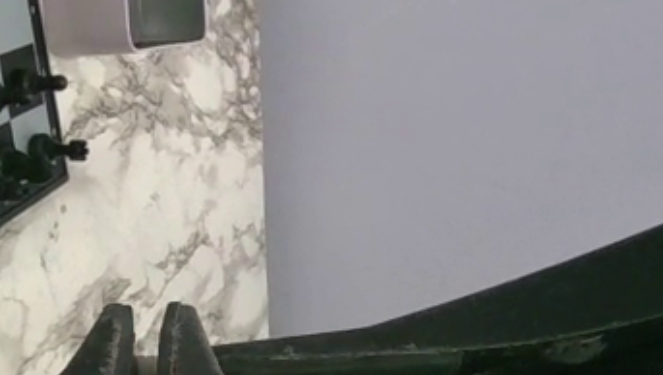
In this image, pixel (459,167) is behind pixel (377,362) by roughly 64.9 centimeters.
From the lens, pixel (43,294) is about 44.8 centimeters away.
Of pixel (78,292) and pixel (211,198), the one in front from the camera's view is pixel (78,292).
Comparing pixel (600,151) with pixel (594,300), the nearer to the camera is pixel (594,300).
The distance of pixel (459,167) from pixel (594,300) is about 63.3 centimeters.
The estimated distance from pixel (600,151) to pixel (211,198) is 34.9 centimeters.
